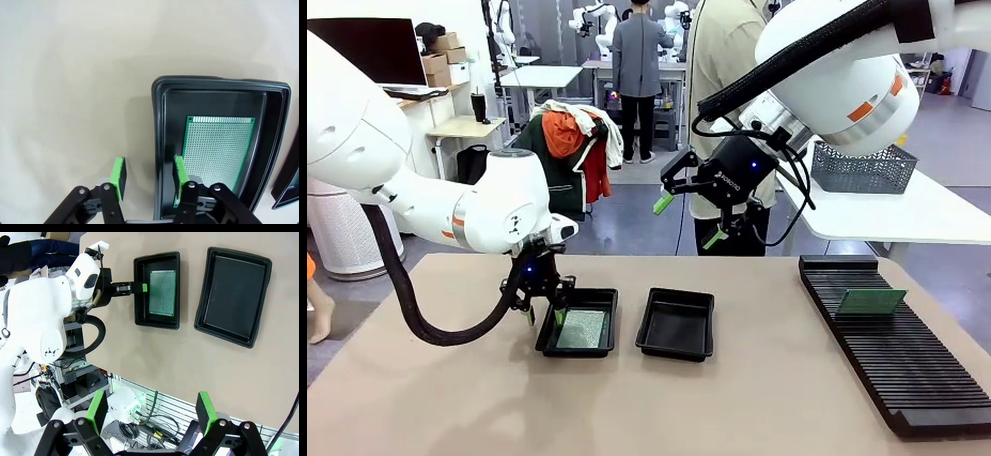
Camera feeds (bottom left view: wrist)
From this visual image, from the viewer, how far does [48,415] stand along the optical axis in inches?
58.57

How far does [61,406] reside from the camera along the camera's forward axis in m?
1.553

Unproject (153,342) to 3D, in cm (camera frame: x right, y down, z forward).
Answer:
(1.3, -1.7, 49.0)

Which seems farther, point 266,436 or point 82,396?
point 82,396

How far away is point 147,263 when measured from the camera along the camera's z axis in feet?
1.399

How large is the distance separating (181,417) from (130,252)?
665 mm

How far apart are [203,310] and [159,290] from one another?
13.8 centimetres

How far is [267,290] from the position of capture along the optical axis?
27.0 cm

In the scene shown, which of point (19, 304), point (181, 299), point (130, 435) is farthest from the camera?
point (130, 435)

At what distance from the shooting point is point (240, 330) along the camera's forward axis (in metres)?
0.329

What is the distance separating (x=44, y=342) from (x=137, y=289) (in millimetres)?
243

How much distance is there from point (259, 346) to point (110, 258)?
1.705 ft

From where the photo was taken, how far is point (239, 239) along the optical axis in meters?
0.269

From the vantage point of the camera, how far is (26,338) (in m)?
0.236

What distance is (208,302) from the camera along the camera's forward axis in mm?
358

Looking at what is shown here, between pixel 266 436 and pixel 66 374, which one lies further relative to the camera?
pixel 66 374

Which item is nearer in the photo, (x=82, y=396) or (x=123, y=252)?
(x=123, y=252)

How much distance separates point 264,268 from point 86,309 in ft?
1.234

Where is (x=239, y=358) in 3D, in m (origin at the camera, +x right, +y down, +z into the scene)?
(0.209, 0.023, 0.347)

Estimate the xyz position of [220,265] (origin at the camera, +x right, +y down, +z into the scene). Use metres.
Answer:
(0.159, -0.184, 0.317)

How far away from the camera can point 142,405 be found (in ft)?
2.584

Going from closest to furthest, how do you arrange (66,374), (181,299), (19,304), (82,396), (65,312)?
(19,304) → (65,312) → (181,299) → (66,374) → (82,396)

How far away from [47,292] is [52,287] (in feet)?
0.046
